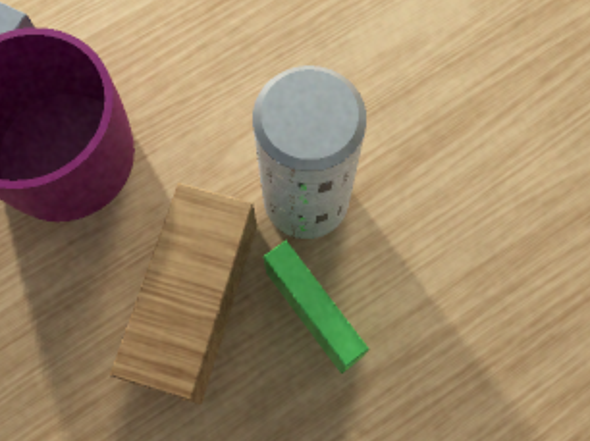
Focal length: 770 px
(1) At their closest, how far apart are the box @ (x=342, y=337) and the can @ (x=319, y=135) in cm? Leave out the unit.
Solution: 1.3
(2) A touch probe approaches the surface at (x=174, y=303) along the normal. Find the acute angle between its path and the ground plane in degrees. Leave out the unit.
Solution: 90
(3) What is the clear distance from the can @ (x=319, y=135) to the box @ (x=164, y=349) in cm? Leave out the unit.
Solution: 0.8
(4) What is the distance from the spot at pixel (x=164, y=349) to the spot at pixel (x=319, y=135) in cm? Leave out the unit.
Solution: 14.4
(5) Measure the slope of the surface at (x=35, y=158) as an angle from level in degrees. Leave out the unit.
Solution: 0
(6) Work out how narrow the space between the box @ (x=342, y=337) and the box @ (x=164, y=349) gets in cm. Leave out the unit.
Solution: 1.4
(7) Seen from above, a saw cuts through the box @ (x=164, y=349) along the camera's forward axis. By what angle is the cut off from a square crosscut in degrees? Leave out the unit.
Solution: 74
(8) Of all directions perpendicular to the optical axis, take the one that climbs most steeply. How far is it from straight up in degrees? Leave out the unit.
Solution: 75
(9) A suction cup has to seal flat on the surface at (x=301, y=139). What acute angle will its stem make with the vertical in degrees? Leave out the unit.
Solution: 0
